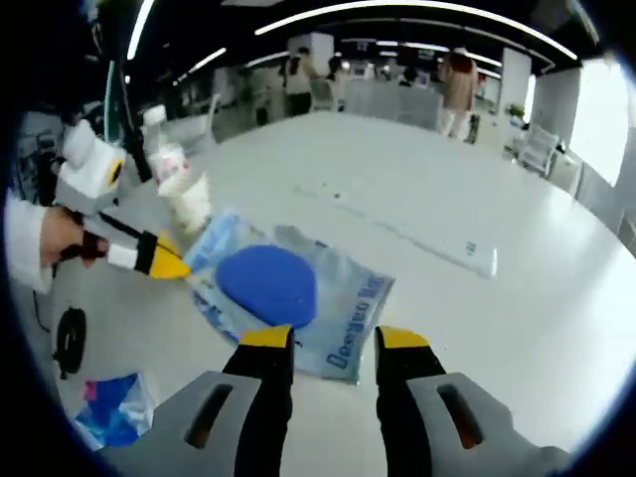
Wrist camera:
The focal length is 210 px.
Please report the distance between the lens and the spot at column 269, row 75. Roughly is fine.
3373mm
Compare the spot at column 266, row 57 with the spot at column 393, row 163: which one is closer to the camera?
The spot at column 393, row 163
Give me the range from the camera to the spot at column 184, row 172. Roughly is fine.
224mm
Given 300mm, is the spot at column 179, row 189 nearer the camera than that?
Yes
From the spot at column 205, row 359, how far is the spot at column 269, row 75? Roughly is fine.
4826mm
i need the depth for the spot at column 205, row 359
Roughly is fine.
131mm
